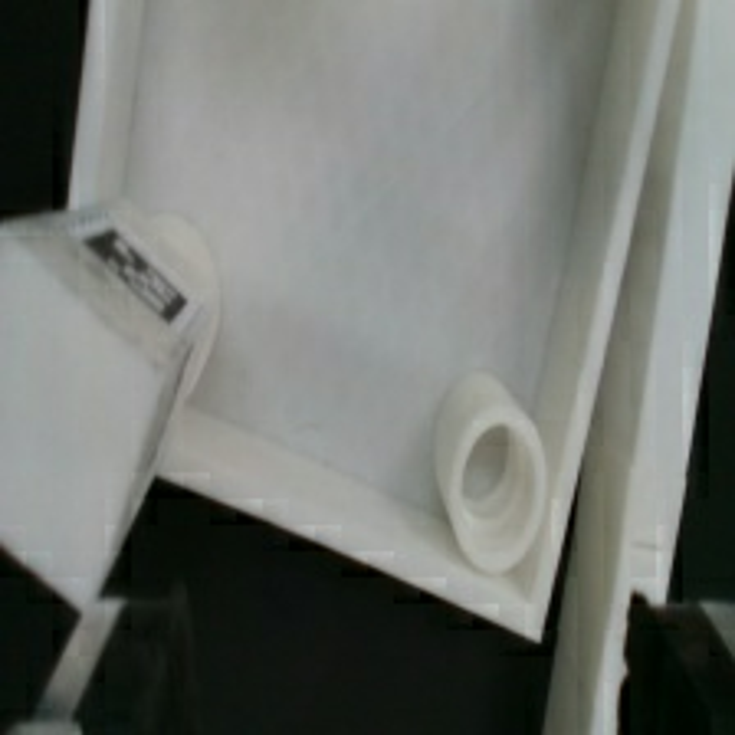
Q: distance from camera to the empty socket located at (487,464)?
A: 7.5 in
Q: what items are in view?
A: A white tray-like panel with a raised rim, an oval ring-like socket, a white piece with a black-and-white tag, a long white strip on the right, and dark gripper parts at the bottom.
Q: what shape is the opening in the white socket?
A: Round, looks oval from this angle
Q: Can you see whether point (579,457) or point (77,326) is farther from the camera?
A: point (579,457)
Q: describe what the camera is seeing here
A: A close-up of a white rimmed panel on a dark background, with a hollow socket in its lower right corner and a tagged white part over its left edge.
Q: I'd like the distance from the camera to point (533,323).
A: 7.5 in
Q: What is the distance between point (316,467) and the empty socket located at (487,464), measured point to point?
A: 2.5 in
